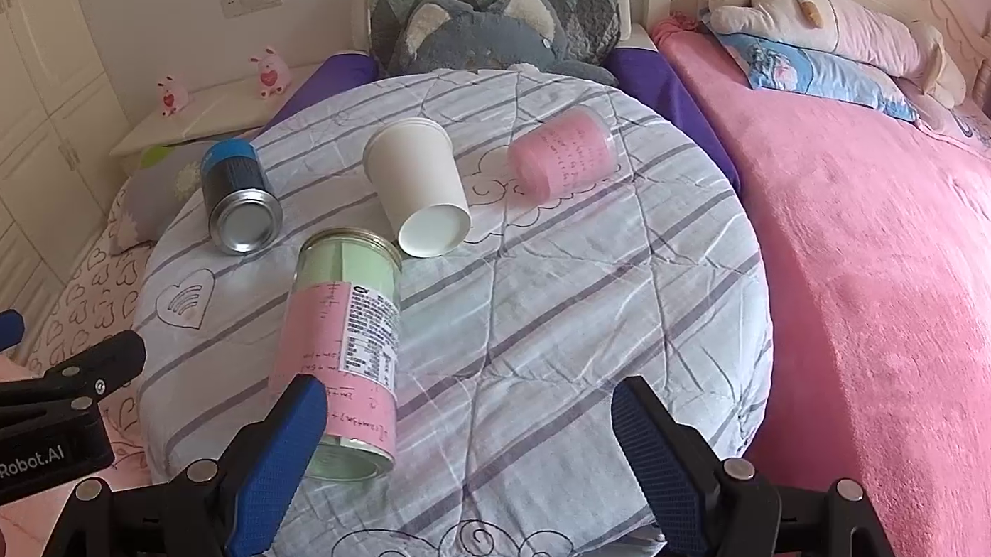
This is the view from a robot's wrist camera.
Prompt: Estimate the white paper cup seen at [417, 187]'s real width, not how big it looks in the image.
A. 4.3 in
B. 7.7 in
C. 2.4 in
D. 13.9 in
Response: C

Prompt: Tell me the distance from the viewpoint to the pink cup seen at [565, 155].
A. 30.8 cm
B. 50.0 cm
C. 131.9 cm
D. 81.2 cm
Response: A

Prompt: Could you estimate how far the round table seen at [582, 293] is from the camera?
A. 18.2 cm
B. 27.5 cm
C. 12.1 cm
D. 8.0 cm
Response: B

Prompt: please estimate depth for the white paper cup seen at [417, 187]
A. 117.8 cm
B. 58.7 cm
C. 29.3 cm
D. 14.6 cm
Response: C

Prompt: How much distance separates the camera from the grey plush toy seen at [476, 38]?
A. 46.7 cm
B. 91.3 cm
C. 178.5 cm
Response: B

